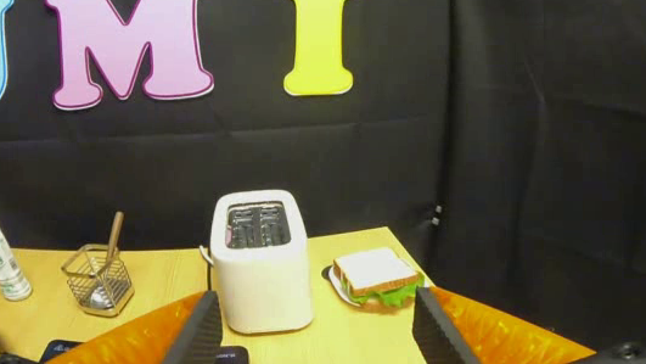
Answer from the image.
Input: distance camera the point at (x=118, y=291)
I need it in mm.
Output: About 584 mm from the camera.
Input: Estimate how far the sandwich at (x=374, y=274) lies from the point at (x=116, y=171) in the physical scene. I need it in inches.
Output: Roughly 24.8 in.
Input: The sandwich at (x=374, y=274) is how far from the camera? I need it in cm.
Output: Somewhere near 59.3 cm.
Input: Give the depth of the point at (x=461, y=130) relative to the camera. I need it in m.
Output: Approximately 1.078 m.
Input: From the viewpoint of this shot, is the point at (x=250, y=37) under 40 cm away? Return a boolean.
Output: False
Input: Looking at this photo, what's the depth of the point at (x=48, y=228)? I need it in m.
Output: The camera is 0.798 m from the point at (x=48, y=228).
